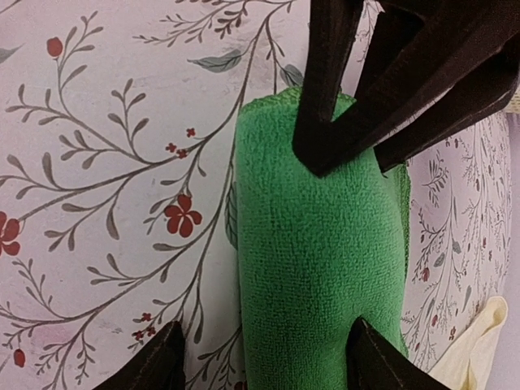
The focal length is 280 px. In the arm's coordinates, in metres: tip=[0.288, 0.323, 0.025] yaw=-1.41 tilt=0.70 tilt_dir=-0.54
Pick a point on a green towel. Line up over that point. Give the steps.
Green towel: pixel (323, 241)
Spot straight below the gripper: (264, 335)
Offset right in the picture ≈ 0.011 m
Offset up in the picture ≈ 0.036 m
Picture right, in the arm's axes = (cos(yaw), sin(yaw)) = (cos(-1.41), sin(-1.41)) = (0.160, -0.987)
Picture up, in the arm's axes = (-sin(yaw), cos(yaw)) = (0.987, 0.160)
Move = offset right × picture right + offset up × picture up = 0.011 × (0.160, -0.987) + 0.036 × (0.987, 0.160) = (0.037, -0.005) m
Goal = tip + move = (0.288, 0.323) + (0.037, -0.005) = (0.325, 0.318) m
Length of the move = √(0.037² + (-0.005)²) = 0.037 m
Lined up before the move (within 0.02 m)? 0.037 ≥ 0.02, so no
